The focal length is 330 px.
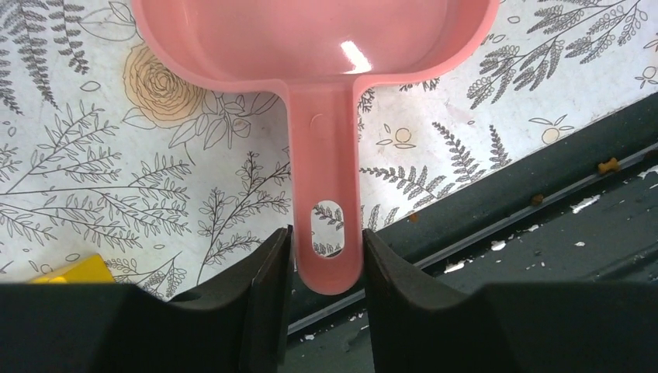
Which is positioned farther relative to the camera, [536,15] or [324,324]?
[324,324]

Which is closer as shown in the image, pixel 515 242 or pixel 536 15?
pixel 536 15

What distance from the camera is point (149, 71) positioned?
0.156m

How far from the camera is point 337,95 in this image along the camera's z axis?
0.397 ft

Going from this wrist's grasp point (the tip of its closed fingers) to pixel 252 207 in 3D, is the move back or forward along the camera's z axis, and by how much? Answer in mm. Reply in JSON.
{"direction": "forward", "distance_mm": 21}

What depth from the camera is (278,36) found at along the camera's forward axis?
15.1 centimetres

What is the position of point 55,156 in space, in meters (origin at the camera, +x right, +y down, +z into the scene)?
(-0.137, -0.017, 0.164)

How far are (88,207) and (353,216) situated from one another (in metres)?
0.139

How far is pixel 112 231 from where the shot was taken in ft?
0.566

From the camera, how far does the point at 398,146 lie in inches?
6.46

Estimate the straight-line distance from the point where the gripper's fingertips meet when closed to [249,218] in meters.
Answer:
0.045

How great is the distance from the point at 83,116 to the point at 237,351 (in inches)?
6.09

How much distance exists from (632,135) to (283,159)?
0.175 meters

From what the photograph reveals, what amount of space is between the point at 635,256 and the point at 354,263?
0.159 metres

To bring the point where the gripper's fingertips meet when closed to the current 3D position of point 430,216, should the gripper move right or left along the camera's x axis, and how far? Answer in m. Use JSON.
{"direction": "right", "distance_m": 0.054}

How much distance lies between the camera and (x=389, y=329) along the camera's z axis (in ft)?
0.255

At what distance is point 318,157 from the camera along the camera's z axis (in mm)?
125

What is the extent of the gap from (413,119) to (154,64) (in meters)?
0.125

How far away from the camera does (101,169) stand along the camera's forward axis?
0.543 ft

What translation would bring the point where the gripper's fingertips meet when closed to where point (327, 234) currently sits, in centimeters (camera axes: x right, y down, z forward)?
(0.1, 0.4, 2.4)

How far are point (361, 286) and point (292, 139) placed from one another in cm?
9.8

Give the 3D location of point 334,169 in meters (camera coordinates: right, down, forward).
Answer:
(0.002, -0.008, 0.126)

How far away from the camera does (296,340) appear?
187 mm

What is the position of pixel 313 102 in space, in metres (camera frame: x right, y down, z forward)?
(-0.006, -0.032, 0.121)
